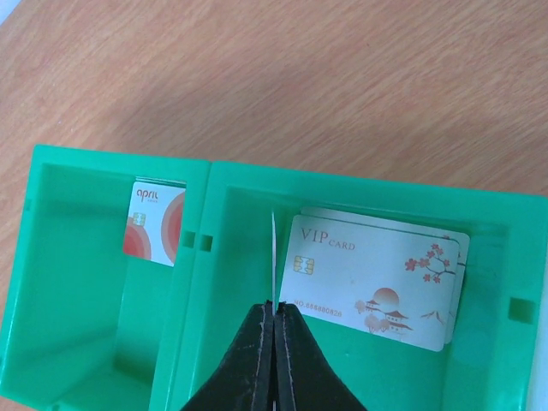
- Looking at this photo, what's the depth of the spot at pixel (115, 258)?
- Around 24.2 cm.
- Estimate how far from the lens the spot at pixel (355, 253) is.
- The camera is 17.7 cm from the spot at pixel (355, 253).
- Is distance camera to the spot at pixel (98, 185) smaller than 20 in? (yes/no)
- yes
